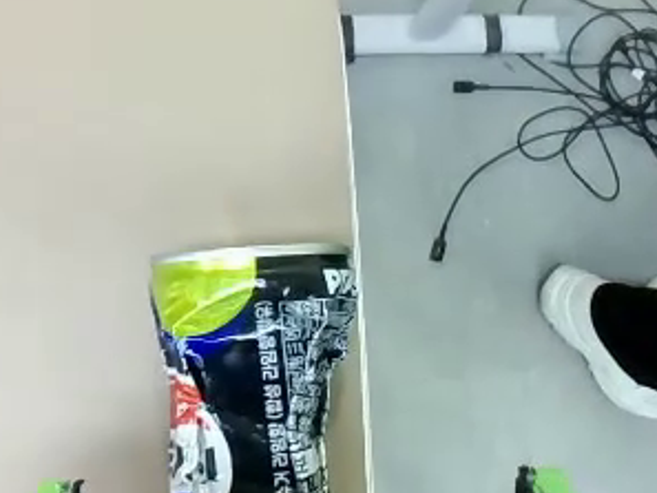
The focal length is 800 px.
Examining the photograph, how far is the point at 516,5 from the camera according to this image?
1.18 meters

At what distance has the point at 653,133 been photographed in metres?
1.19

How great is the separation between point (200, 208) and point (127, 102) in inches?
1.54

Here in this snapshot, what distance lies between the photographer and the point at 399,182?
3.677ft

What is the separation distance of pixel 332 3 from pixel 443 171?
35.56 inches

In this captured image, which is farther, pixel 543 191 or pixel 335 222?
pixel 543 191

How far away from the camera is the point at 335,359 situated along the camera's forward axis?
0.649 feet

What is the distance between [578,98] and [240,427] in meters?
1.11

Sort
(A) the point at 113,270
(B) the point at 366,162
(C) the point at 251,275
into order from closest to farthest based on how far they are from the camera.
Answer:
(C) the point at 251,275 → (A) the point at 113,270 → (B) the point at 366,162

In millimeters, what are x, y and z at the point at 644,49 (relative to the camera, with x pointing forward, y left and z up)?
(1206, -517, 320)

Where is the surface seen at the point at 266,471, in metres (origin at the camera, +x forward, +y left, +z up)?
(0.184, 0.014, -0.054)

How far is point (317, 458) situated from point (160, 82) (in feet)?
0.39

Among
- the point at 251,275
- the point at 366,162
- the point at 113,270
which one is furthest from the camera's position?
the point at 366,162

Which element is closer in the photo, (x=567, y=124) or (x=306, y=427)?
(x=306, y=427)

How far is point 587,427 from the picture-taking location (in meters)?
1.12

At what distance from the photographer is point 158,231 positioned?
0.23 m

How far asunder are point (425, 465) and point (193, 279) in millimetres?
965

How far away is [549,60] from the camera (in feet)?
3.85

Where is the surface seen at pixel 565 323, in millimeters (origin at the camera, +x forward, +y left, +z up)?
(1080, -332, -107)

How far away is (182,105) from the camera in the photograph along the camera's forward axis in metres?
0.23

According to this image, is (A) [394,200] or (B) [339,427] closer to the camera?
(B) [339,427]

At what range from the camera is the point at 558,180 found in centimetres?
115.6

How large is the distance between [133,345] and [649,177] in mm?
1115
